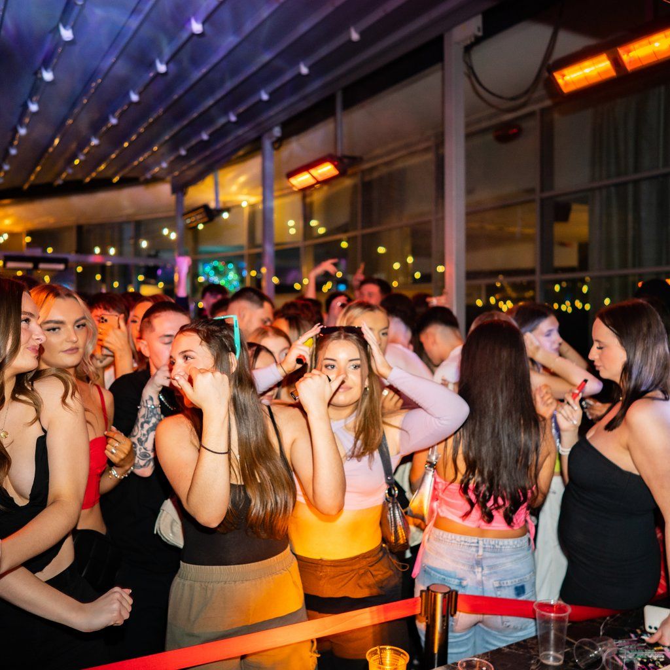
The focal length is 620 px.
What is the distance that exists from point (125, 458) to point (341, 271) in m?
7.04

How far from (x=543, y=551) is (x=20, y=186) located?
37.6 ft

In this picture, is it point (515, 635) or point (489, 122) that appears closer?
point (515, 635)

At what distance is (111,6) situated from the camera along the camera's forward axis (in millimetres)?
4785

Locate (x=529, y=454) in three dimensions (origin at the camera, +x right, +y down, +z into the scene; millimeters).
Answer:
(728, 446, 2320)

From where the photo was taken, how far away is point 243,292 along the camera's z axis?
412 cm

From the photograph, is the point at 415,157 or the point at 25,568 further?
the point at 415,157

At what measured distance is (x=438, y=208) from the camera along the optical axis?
24.4 ft

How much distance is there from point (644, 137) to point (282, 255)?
6.10m

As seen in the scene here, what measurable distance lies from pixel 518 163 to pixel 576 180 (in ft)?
2.44

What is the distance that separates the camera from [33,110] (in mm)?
6719

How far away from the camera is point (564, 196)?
6238mm

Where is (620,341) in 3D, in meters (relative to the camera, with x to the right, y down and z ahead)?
(1.06, 0.03, 2.31)

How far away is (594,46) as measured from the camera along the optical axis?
3.99m

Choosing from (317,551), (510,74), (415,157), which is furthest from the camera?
(415,157)

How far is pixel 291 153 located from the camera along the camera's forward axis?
919 centimetres

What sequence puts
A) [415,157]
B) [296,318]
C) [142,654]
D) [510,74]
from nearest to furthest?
[142,654], [296,318], [510,74], [415,157]

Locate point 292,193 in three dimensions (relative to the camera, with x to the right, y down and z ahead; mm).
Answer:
(-707, -2325, 10234)

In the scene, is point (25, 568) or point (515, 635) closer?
point (25, 568)

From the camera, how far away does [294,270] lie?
1023cm

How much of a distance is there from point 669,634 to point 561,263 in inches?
204

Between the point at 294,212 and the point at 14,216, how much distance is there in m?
5.69

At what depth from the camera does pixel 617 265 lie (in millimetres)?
5797
